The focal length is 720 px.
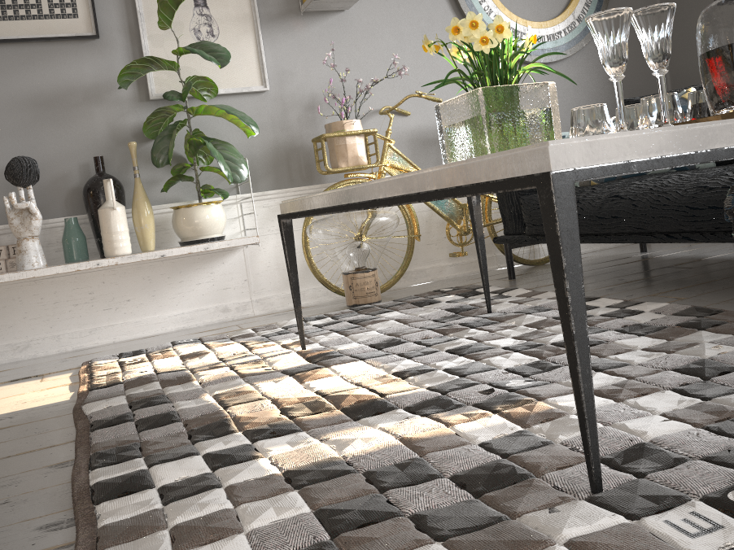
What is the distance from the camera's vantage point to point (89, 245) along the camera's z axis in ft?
10.8

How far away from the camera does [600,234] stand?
282cm

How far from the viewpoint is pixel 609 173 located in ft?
3.24

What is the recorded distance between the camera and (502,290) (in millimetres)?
3041

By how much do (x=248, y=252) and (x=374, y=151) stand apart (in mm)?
856

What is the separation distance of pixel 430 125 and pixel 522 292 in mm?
1346

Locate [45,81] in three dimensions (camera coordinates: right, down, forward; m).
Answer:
(-1.45, -0.87, 3.18)

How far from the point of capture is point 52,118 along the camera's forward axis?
3195 mm

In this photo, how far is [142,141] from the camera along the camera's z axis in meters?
3.34

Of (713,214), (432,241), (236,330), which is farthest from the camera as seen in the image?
(432,241)

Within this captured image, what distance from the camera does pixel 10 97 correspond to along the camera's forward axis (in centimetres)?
313

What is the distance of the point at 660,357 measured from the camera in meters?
1.68

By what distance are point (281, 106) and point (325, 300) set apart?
101 centimetres

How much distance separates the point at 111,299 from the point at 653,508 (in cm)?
285

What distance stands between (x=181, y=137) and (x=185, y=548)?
268cm

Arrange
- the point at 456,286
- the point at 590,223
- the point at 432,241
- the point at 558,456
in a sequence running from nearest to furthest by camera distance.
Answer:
the point at 558,456
the point at 590,223
the point at 456,286
the point at 432,241

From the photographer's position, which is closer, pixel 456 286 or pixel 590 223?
pixel 590 223

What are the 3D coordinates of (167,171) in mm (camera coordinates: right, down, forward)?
(-950, -493, 3390)

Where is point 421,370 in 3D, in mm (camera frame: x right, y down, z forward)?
(138, 242, 1855)

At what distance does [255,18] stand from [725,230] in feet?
7.76

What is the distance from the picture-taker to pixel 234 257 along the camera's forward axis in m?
3.52

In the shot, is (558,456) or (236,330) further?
(236,330)

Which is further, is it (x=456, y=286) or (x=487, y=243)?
(x=487, y=243)
